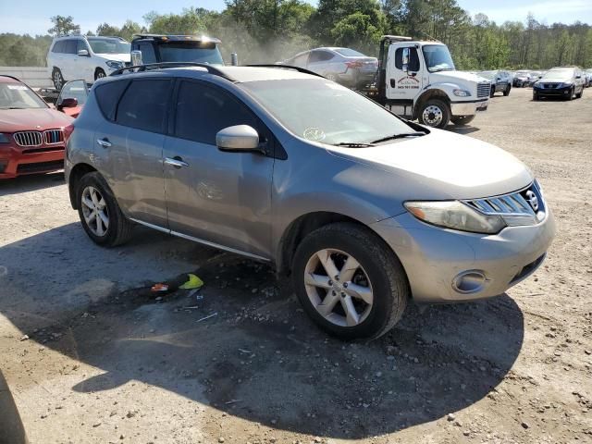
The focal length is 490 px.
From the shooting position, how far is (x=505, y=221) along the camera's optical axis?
2871mm

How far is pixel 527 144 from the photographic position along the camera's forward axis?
10938 millimetres

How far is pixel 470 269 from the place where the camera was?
277 cm

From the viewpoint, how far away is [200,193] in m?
3.78

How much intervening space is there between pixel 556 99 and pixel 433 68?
51.6 feet

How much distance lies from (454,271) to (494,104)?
22.6 meters

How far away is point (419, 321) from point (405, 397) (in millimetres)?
831

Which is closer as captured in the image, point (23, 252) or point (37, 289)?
point (37, 289)

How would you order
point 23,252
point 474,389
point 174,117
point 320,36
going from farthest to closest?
point 320,36 > point 23,252 > point 174,117 > point 474,389

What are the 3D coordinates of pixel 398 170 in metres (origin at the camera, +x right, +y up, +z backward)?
(0.61, 0.31, -2.94)

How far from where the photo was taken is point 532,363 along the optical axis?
2955 mm

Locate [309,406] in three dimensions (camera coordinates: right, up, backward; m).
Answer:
(0.07, -0.99, -2.63)

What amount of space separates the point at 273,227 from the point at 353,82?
13819 millimetres

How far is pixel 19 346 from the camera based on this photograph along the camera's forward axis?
3303 mm

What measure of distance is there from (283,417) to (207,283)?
175cm

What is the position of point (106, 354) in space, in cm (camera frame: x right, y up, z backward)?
(-122, -85, -315)

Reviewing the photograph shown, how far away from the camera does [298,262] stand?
3264 mm

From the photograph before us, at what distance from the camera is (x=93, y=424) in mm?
2551

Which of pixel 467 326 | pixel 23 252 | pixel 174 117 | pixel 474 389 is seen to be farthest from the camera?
pixel 23 252

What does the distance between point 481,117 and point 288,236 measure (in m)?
16.1

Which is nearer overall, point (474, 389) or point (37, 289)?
point (474, 389)

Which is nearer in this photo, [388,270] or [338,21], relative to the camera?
[388,270]

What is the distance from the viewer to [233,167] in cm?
353
